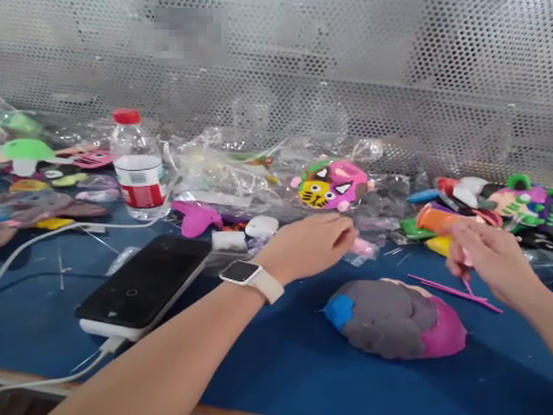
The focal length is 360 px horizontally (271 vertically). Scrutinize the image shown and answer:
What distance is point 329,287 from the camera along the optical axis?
0.477m

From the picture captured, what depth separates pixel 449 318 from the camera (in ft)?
1.261

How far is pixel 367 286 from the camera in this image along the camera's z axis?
16.06 inches

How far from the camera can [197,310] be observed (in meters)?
0.367

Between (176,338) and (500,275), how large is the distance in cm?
34.6

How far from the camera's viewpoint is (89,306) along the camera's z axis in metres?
0.404

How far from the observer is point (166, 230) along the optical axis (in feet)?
1.971

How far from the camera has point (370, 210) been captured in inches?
25.66

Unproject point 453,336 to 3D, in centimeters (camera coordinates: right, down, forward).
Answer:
(19.5, 18.8, 37.7)

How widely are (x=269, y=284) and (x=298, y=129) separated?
0.532 m

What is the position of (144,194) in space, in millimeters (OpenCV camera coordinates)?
(-201, -26, 582)

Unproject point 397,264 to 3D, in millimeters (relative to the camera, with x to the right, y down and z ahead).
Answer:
(187, 117, 536)

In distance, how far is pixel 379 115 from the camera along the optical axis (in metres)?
0.732

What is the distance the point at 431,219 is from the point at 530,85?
0.379 metres

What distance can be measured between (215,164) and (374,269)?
35.4 centimetres

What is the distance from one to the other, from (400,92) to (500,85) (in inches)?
7.14

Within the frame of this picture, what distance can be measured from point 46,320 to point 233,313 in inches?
8.51

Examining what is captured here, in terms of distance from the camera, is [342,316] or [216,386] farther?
[342,316]

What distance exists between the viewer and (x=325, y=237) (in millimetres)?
439
